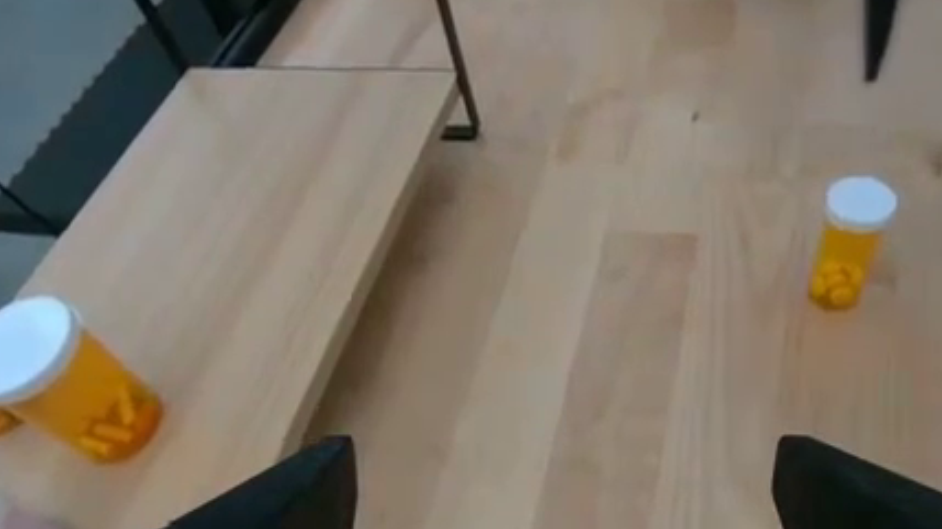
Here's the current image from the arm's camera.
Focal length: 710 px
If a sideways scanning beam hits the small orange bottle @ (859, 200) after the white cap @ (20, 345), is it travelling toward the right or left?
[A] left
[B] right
B
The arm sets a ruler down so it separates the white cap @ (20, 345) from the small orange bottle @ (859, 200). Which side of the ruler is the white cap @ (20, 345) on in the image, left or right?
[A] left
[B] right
A
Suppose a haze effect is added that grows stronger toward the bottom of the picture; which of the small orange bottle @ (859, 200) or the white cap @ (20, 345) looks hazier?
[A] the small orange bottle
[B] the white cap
B
